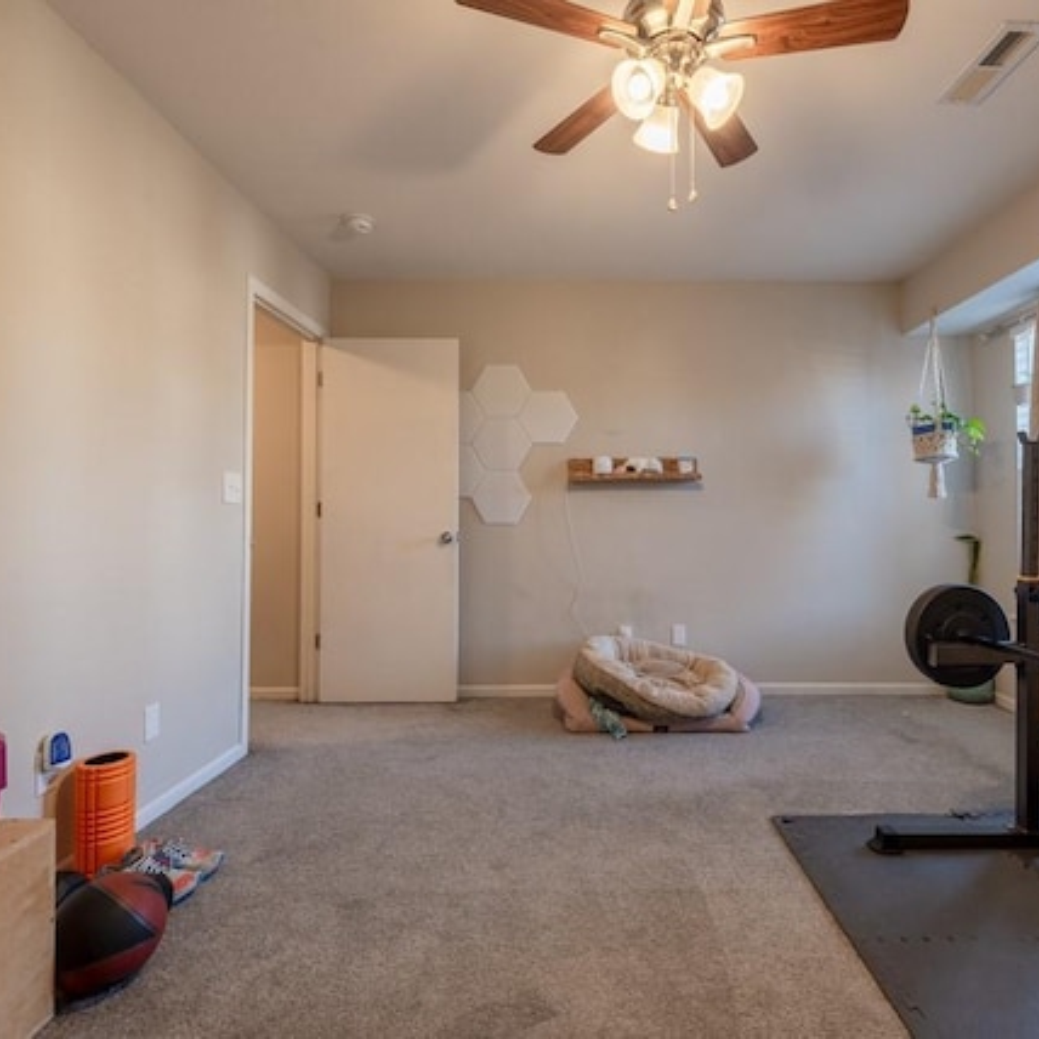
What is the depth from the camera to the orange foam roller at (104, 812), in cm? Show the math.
Edge pixels: (105, 752), (103, 869)
True span across the view ≈ 33.4 cm
Span in pixels = sqrt((105 - 103)^2 + (869 - 752)^2) = 117 px
Focal length ≈ 660 px
Distance = focal length * true span / span in pixels = 660 * 33.4 / 117 = 188.4 cm
